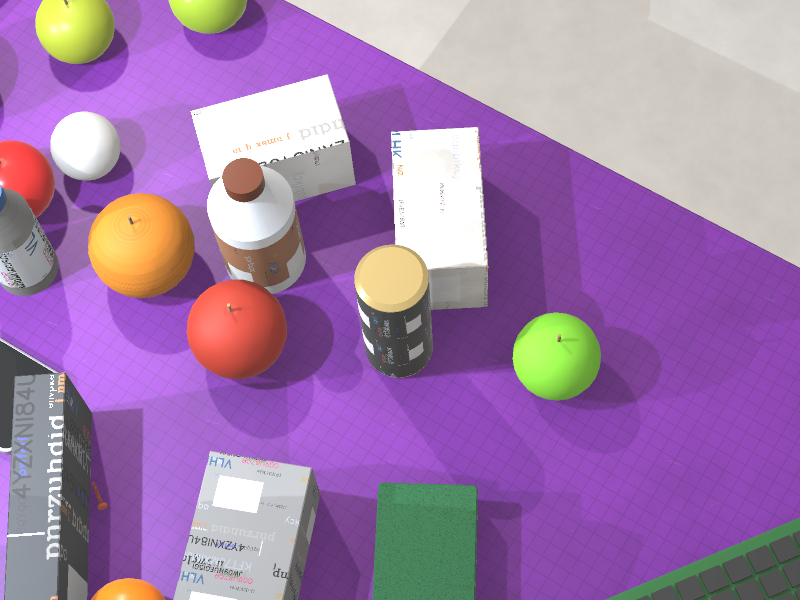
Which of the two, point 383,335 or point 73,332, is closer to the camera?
point 383,335

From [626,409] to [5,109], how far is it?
0.59 meters

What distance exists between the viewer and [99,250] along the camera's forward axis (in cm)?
116.7

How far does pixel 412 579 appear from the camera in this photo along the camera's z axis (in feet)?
3.54

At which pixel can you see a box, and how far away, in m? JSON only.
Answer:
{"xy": [443, 211], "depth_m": 1.156}

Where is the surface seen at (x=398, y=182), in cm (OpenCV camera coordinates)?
(-0.1, -9.1, 116.8)

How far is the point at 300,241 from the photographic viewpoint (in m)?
1.19

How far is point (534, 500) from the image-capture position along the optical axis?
1.14 meters

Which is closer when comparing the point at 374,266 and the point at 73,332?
the point at 374,266

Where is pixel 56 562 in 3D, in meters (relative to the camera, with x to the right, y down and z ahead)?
(-0.237, 0.181, 1.044)

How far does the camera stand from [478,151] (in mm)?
1176

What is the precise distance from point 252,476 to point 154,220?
0.724 ft

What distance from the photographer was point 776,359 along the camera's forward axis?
1175mm

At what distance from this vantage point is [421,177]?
46.03 inches

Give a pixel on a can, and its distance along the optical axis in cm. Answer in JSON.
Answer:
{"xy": [395, 310], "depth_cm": 106.3}

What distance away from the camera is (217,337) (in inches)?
44.54

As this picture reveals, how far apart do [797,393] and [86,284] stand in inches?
22.45

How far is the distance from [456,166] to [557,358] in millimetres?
172

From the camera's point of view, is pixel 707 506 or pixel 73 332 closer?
pixel 707 506
